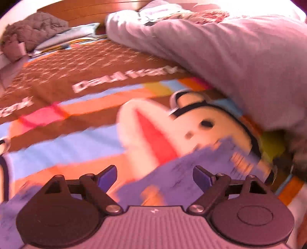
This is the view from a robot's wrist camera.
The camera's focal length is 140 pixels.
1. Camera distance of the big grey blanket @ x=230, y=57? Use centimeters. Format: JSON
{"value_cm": 29.4}
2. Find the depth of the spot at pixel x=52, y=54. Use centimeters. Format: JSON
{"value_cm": 76.5}
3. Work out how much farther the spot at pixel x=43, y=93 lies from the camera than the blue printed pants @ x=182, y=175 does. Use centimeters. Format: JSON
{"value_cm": 15.7}
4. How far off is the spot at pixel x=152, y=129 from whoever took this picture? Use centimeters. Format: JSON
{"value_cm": 30.0}
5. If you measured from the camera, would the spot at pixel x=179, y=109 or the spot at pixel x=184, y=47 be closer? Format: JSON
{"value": "spot at pixel x=179, y=109"}
